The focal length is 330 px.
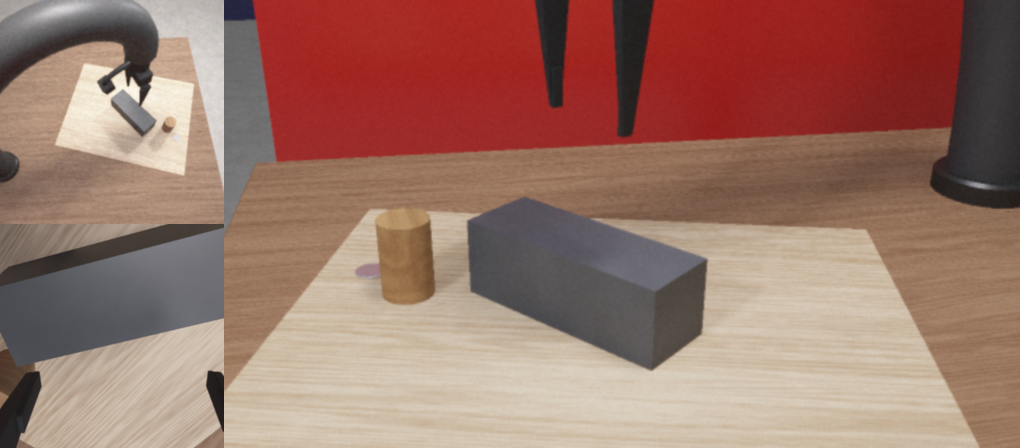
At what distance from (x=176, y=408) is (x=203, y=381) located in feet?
0.125

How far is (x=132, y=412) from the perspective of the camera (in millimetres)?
306

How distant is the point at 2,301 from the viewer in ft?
0.654

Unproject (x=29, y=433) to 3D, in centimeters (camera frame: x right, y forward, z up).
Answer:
(-8.0, 32.1, -9.4)

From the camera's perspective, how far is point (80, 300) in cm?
19.7

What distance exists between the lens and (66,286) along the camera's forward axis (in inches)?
7.61

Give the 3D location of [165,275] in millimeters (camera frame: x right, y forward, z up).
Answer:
(31, 188, 35)

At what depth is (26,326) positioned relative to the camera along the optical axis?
20.6cm

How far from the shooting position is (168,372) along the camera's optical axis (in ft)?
0.930

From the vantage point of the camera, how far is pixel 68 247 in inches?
9.27

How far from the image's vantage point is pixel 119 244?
207 mm

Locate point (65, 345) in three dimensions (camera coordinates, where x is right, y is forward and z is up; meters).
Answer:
(-0.030, 0.212, -0.006)

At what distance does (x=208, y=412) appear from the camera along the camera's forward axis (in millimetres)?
303
